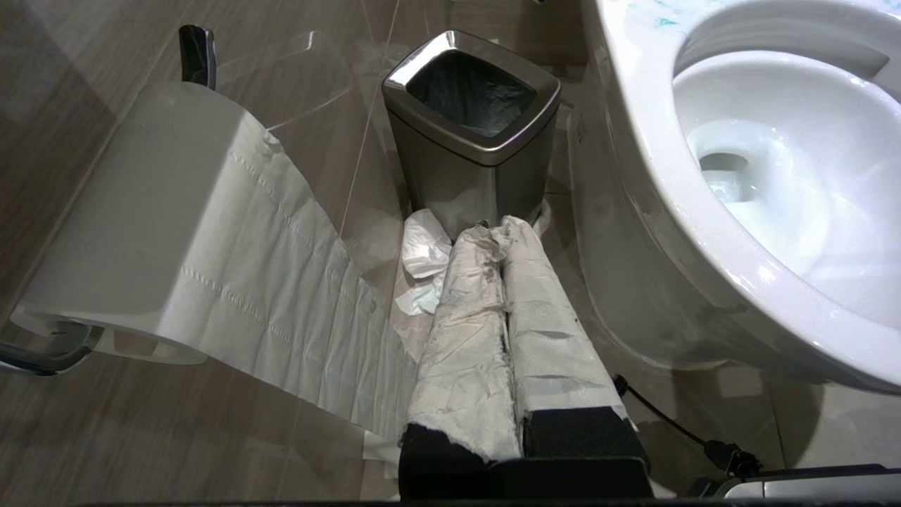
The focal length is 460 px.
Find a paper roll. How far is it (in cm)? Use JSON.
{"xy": [134, 232], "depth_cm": 16.9}
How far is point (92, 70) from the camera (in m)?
0.237
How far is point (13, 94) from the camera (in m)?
0.200
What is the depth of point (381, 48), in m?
0.731
